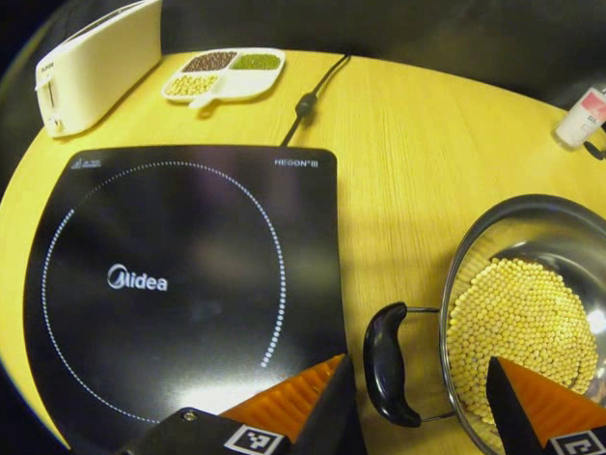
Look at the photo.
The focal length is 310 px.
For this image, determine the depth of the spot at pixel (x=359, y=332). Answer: Around 20.5 cm.
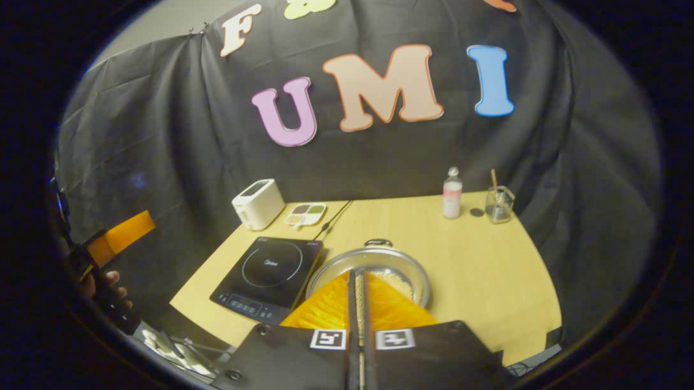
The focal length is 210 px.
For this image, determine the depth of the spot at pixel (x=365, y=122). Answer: Around 70.0 cm.
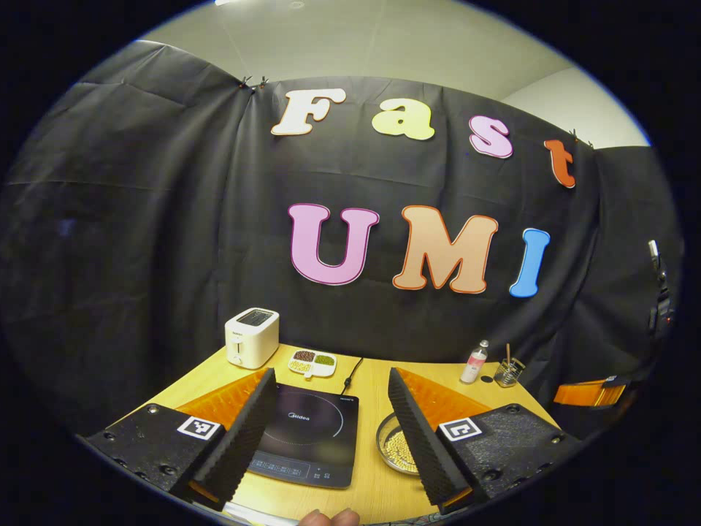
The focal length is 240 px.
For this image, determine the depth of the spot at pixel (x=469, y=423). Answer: Around 6.2 cm.
